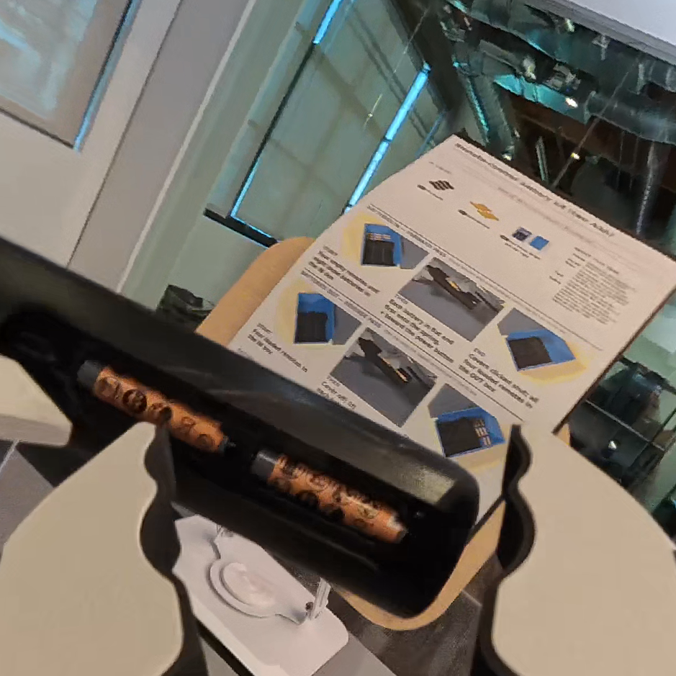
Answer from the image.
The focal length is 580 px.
1. How far is the remote near column 409, row 461 from where the picture was taken? Reply in plain English.
The camera sees the remote near column 409, row 461 at a depth of 149 millimetres.
2. How far is the wooden board near column 260, row 289 from where the picture was taken? Reply in plain English.
The camera sees the wooden board near column 260, row 289 at a depth of 579 millimetres.
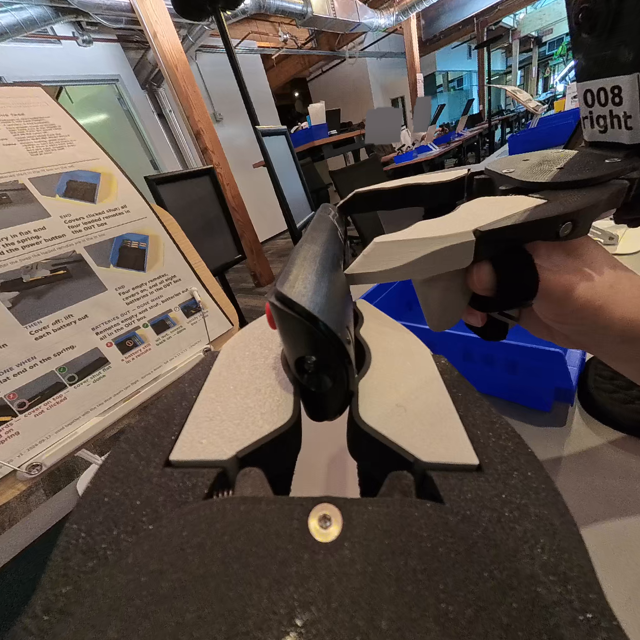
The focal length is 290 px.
3. How far is the blue bin near column 486, row 349 from where the picture was taken? Reply in plain English.
The camera sees the blue bin near column 486, row 349 at a depth of 318 millimetres.
4. How far is pixel column 31, row 492 from where the picture was taken? Reply in plain English.
The camera sees pixel column 31, row 492 at a depth of 1527 millimetres.
